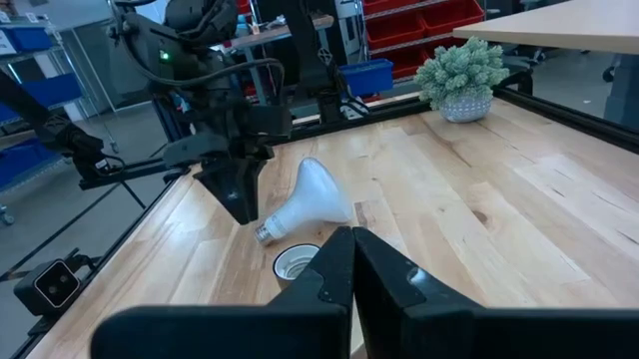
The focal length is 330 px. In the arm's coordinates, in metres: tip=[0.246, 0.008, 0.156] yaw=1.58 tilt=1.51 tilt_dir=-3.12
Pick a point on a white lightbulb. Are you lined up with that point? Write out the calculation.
White lightbulb: pixel (318, 202)
Where the gripper would land if lowered vertically: below the picture
Error right in the picture ≈ -0.042 m
Error up in the picture ≈ 0.245 m
Picture right, in the arm's axes = (cos(yaw), sin(yaw)) = (cos(1.58), sin(1.58)) = (-0.009, 1.000)
Picture up, in the arm's axes = (-sin(yaw), cos(yaw)) = (-1.000, -0.009)
Move = error right × picture right + error up × picture up = -0.042 × (-0.009, 1.000) + 0.245 × (-1.000, -0.009) = (-0.245, -0.044) m
Target = tip + move = (0.246, 0.008) + (-0.245, -0.044) = (0.001, -0.036) m
Length of the move = √((-0.245)² + (-0.044)²) = 0.249 m
Lined up (within 0.02 m)? 0.249 ≥ 0.02, so no
